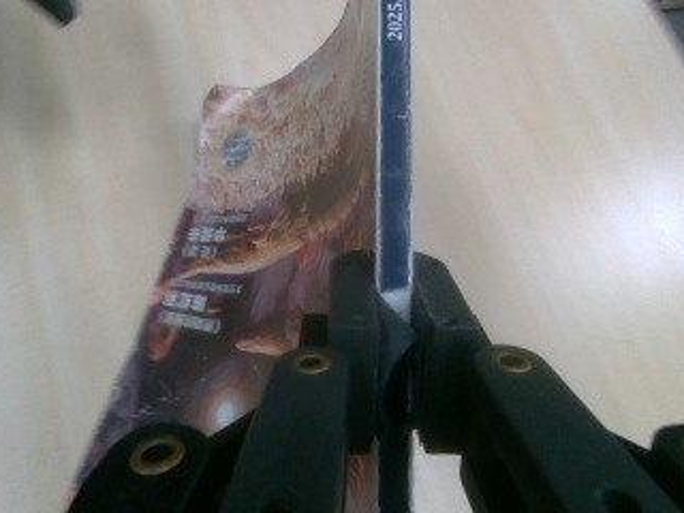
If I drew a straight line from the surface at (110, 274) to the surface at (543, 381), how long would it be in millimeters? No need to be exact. Straight line: 216 mm.
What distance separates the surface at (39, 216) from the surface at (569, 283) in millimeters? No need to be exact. Somewhere around 303 mm.
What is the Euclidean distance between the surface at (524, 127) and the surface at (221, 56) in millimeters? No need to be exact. ~207 mm
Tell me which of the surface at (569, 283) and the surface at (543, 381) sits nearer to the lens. The surface at (543, 381) is closest.
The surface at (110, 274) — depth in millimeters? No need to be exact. The camera is 228 mm from the surface at (110, 274).
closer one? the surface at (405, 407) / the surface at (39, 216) Looks like the surface at (405, 407).
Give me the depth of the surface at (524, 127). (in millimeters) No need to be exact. About 323 mm.
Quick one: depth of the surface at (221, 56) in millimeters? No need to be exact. 282 mm.
